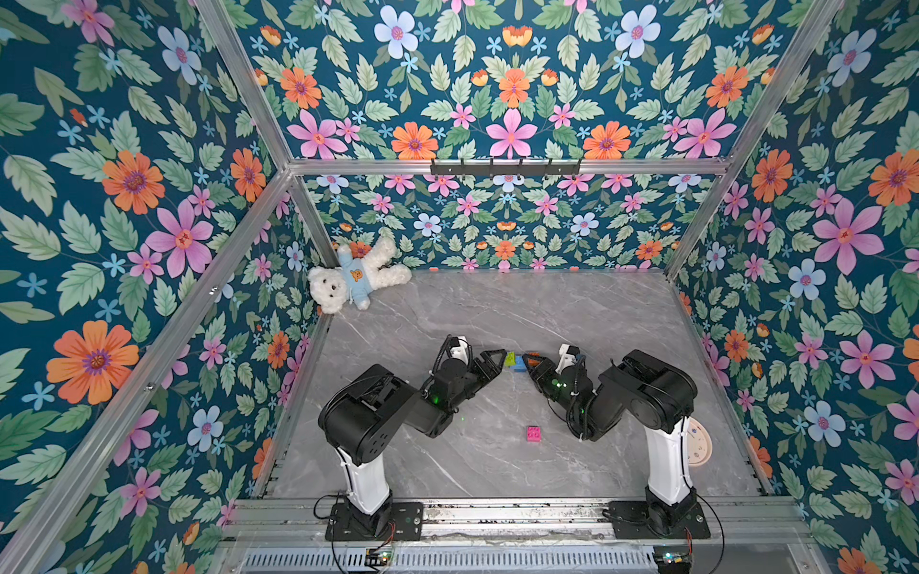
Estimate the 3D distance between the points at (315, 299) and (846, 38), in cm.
137.4
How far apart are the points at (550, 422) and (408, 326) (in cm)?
50.4
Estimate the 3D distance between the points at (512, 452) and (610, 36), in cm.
95.1
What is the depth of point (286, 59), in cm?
76.6
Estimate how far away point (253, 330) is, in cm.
85.5
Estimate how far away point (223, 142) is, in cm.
75.1
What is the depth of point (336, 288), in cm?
106.0
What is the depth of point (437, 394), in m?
0.748
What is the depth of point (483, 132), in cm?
89.2
